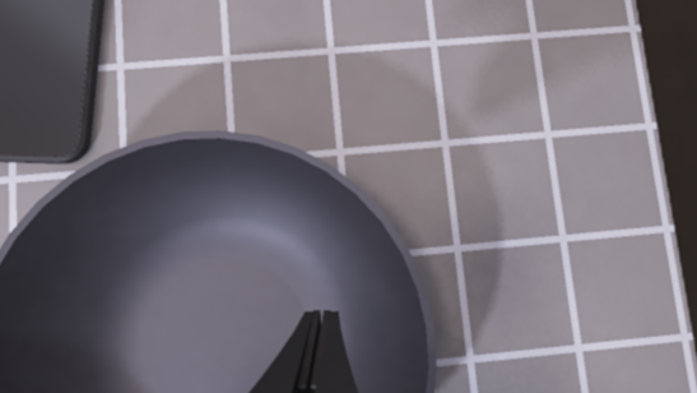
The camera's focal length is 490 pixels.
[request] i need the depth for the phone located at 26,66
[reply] 22.7 cm or so.
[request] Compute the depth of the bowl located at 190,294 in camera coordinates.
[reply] Around 21.6 cm.
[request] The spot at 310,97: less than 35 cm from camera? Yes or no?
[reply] yes
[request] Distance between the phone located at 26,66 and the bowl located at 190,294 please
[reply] The distance is about 12.7 cm.
